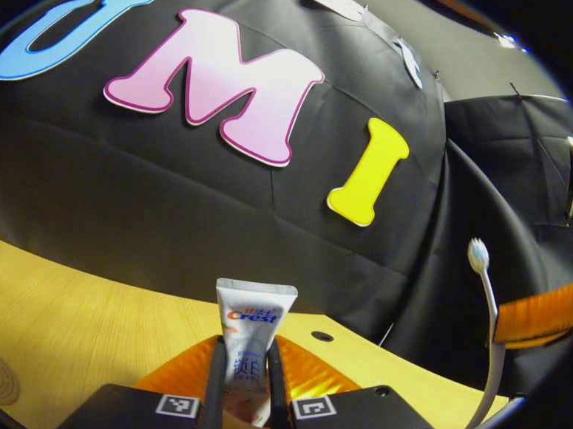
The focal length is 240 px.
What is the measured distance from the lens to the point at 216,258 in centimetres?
41.7

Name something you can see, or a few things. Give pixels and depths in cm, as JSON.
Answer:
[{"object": "black cloth wall", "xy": [132, 182], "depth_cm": 31.2}]

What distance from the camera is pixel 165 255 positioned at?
0.368 metres

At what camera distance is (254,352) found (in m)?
0.107

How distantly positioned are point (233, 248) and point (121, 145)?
0.940 ft

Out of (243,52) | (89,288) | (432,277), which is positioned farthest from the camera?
(432,277)

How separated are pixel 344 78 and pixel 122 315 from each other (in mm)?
711

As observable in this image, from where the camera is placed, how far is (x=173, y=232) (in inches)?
14.39

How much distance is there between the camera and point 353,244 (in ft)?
1.954

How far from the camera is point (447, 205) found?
2.464 ft

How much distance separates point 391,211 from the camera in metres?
0.634

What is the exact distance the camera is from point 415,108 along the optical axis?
2.127 feet

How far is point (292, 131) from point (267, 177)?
117mm

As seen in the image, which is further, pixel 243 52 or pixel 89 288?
pixel 243 52

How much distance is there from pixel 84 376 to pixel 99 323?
0.114m

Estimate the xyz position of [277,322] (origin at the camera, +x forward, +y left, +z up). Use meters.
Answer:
(0.108, 0.003, -0.061)

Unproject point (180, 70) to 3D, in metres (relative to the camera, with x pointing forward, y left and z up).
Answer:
(0.297, 0.161, 0.279)

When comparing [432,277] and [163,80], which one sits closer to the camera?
[163,80]
